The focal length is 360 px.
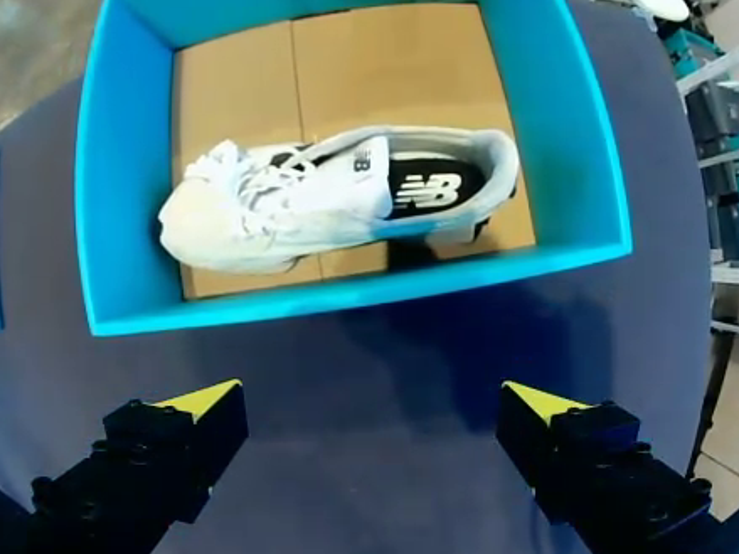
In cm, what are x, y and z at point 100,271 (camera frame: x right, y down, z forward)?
(-19.3, -0.1, 20.1)

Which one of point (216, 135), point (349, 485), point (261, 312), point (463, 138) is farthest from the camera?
point (349, 485)

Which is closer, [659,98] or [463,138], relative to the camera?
[463,138]

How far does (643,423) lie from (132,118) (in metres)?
0.68

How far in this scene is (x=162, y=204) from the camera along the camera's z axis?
0.984 ft

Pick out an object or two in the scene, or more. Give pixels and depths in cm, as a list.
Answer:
- box (130,181): 24.5 cm

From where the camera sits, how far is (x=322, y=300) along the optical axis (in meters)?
0.19

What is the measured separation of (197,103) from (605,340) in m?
0.52

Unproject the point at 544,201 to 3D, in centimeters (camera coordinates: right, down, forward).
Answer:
(16.0, -6.8, 29.0)

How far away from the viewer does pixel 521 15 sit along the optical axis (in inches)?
9.14

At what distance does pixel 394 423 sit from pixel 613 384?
264mm

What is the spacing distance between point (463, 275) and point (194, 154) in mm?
291

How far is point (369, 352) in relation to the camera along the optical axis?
332mm

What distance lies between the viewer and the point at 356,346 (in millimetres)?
331

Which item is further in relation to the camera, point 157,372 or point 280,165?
point 157,372

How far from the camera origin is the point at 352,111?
12.42 inches

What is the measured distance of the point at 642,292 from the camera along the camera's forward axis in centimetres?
32.9

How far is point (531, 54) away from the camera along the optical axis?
0.24 meters
